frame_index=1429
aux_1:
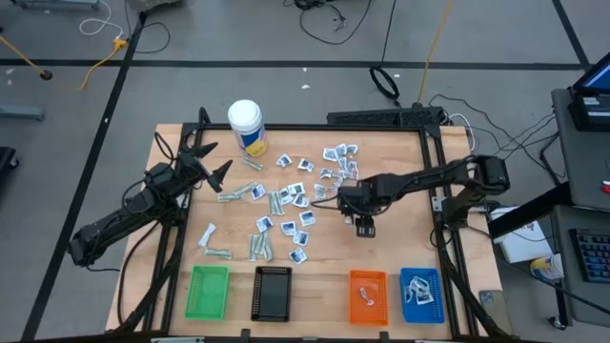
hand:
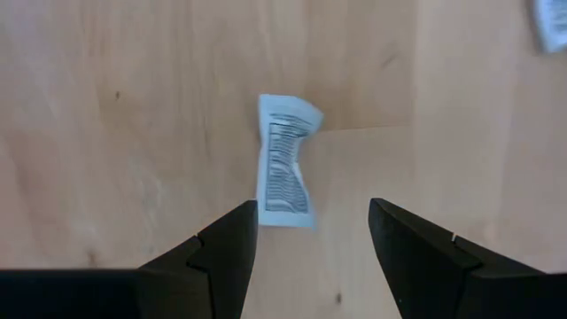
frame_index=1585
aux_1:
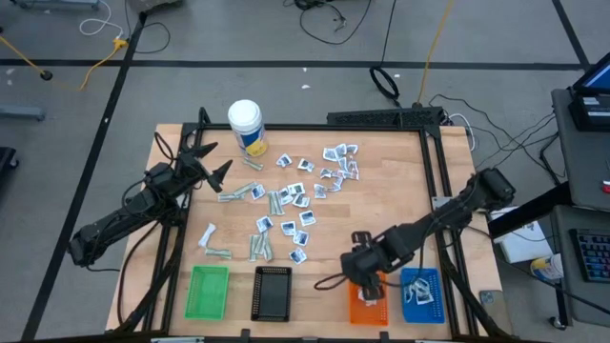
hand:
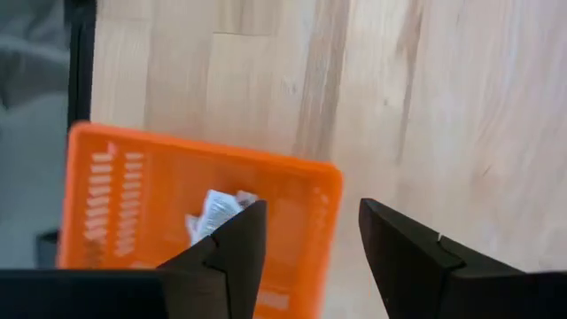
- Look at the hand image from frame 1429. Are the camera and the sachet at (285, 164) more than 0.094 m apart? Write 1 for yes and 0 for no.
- 1
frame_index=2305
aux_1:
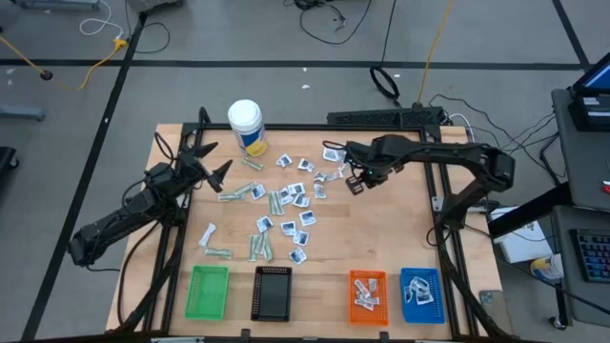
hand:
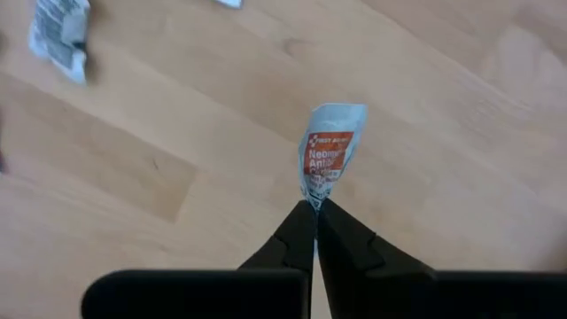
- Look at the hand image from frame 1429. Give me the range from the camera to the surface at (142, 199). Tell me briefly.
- It's roughly 0.140 m from the lens.
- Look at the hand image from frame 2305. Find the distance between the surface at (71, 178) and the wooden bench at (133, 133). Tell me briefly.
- Close to 0.057 m.
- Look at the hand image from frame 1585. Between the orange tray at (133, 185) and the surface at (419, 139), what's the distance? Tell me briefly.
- It comes to 0.201 m.
